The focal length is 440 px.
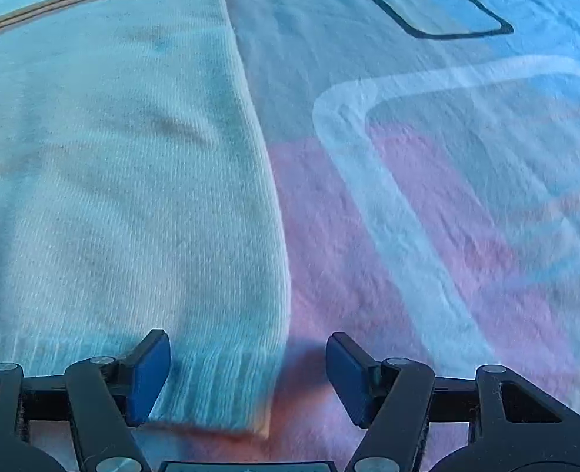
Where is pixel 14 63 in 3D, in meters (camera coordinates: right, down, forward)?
(-0.226, -0.145, 0.292)

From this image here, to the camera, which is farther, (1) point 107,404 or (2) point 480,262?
(2) point 480,262

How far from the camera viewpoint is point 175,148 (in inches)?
8.60

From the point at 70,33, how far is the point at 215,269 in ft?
0.914

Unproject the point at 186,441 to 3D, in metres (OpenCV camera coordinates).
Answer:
(-0.034, 0.070, 0.135)

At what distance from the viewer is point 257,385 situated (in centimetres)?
14.4

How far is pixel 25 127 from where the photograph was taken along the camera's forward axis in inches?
9.35

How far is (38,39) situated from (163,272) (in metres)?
0.290

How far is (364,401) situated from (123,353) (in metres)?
0.096

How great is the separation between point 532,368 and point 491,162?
0.112 m

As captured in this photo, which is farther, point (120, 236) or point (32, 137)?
point (32, 137)

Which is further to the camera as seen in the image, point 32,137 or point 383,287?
point 32,137

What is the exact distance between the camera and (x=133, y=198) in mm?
199

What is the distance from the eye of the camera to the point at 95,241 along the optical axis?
7.20 inches

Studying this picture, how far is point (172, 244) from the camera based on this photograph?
183 mm

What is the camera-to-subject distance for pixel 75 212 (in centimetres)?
19.3

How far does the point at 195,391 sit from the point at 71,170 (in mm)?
139

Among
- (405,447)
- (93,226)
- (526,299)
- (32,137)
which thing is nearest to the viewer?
(405,447)

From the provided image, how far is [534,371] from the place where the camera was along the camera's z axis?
14.8cm

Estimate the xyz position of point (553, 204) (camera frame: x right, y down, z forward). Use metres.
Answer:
(0.136, -0.016, 0.196)

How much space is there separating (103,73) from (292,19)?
14.9cm

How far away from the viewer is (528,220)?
191 millimetres

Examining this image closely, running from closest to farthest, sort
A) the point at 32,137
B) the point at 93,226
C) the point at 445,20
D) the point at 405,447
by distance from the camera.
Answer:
the point at 405,447 → the point at 93,226 → the point at 32,137 → the point at 445,20
